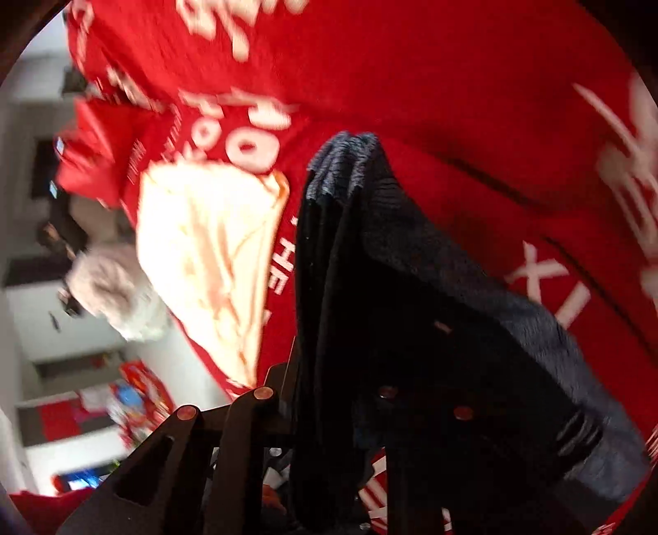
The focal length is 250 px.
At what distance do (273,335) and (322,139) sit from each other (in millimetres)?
268

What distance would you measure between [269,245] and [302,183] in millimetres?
91

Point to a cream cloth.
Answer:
[214,255]

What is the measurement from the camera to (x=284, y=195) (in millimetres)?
315

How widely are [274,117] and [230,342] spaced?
364 millimetres

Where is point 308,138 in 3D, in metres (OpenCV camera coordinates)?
(-0.019, -0.187, 0.300)

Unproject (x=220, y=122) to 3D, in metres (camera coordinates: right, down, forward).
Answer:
(-0.202, -0.311, 0.399)

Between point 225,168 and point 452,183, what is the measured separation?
0.342 metres

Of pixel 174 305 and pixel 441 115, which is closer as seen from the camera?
pixel 441 115

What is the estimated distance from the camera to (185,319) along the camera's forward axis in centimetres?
45.7

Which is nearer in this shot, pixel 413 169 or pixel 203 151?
pixel 413 169

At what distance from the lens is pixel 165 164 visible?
0.516 metres

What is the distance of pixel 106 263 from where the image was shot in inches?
44.90

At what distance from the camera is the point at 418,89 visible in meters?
0.164

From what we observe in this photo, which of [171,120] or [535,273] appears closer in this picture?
[535,273]

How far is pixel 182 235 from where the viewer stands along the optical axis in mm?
448

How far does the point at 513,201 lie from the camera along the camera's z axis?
0.184 metres

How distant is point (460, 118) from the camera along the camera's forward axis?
168 millimetres
